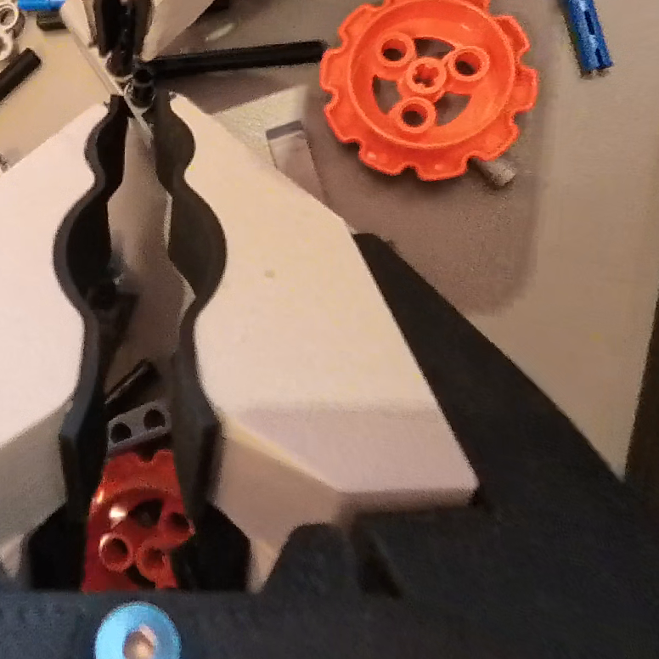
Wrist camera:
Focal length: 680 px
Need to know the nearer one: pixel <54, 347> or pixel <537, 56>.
Pixel <54, 347>
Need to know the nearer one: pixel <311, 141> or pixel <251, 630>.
Pixel <251, 630>
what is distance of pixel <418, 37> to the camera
About 14.2 centimeters
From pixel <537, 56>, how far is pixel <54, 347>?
About 11.9 centimeters
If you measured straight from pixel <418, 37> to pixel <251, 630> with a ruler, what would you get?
About 12.1 centimeters
